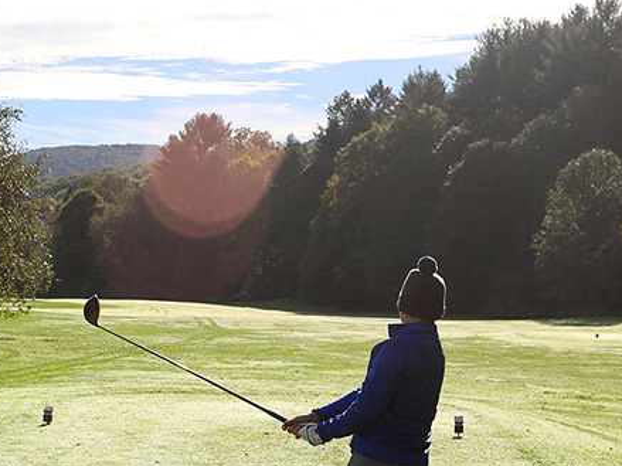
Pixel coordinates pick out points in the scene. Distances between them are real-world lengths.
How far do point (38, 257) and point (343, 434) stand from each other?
159 ft

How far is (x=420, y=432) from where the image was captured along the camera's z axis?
7.47 meters

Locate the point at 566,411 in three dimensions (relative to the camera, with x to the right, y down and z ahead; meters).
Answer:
(5.51, 4.16, 27.64)

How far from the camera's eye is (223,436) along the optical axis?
17823 mm

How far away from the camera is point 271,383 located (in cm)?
3121

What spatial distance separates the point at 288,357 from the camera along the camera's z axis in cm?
4235

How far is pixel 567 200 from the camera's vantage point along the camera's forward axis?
8347cm

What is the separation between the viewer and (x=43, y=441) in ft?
55.9

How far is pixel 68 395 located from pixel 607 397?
48.0ft

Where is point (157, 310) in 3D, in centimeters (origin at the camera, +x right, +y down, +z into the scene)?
(-1027, 516, 7358)

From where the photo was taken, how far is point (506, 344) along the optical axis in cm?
5022

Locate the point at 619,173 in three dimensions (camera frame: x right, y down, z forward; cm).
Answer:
(1980, -387, 8459)

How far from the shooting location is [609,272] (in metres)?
81.1

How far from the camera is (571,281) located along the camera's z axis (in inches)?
3256
